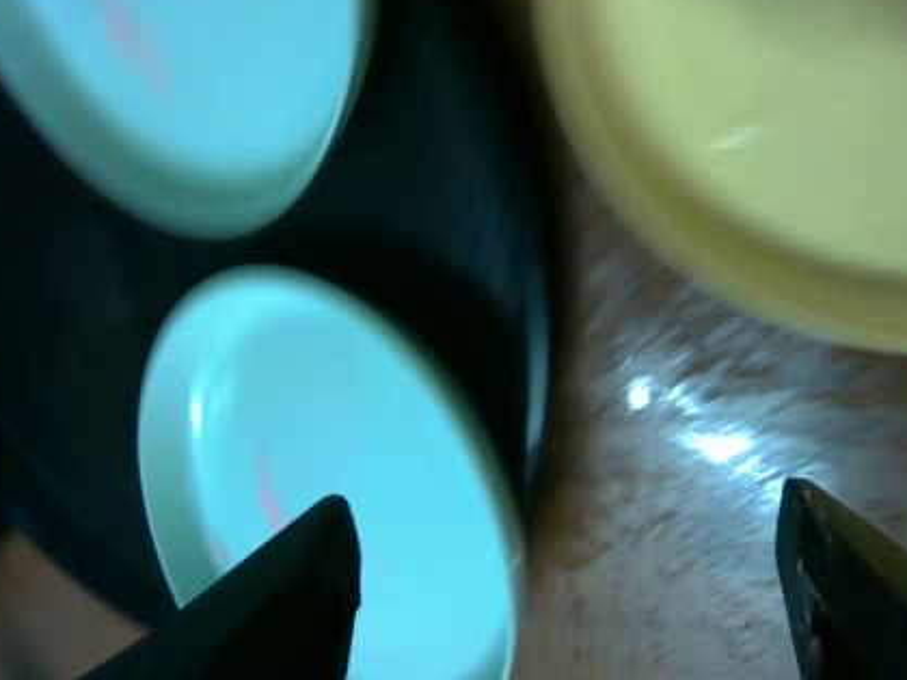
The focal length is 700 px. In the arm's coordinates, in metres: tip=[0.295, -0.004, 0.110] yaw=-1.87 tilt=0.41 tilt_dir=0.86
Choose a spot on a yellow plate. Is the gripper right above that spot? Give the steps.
Yellow plate: pixel (849, 24)
Going straight down, the gripper lands at: (706, 306)
Gap right in the image ≈ 0.031 m
Gap up in the image ≈ 0.076 m
Image right, in the arm's axes = (cos(yaw), sin(yaw)) = (cos(-1.87), sin(-1.87)) = (-0.295, -0.956)
Image up, in the arm's axes = (-sin(yaw), cos(yaw)) = (0.956, -0.295)
Move = gap right * image right + gap up * image up = 0.031 * (-0.295, -0.956) + 0.076 * (0.956, -0.295) = (0.064, -0.052) m
Target = tip + move = (0.295, -0.004) + (0.064, -0.052) = (0.359, -0.056) m
Length of the move = sqrt(0.064^2 + (-0.052)^2) = 0.082 m
Lined up (within 0.02 m)? 0.082 >= 0.02, so no
